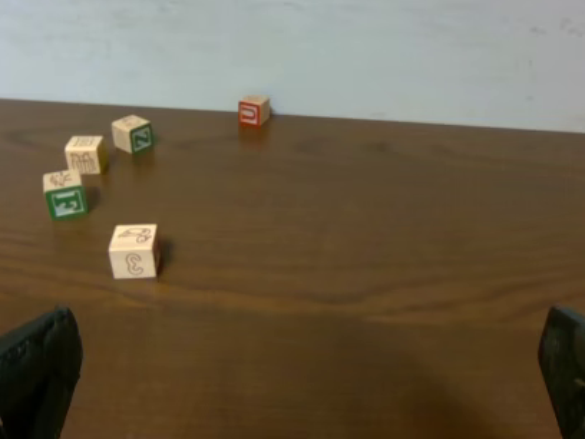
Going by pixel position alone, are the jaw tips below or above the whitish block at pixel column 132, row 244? In the shot, the jaw tips are below the whitish block at pixel column 132, row 244.
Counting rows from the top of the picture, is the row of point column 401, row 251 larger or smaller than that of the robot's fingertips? The row number is smaller for point column 401, row 251.
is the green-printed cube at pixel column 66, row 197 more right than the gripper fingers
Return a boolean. false
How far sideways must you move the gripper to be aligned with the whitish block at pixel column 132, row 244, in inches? That's 4.8 in left.
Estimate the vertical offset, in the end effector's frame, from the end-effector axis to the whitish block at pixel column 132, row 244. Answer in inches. The up/down offset of the whitish block at pixel column 132, row 244 from the tool axis, in the end effector's frame, is 4.3 in down.
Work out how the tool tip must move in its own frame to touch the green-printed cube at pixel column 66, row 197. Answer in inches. Move the gripper 7.9 in left, 4.2 in down and 10.9 in forward.
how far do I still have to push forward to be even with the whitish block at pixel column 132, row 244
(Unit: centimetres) About 20.9 cm along the axis.
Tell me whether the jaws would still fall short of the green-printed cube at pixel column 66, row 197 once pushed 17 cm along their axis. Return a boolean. true
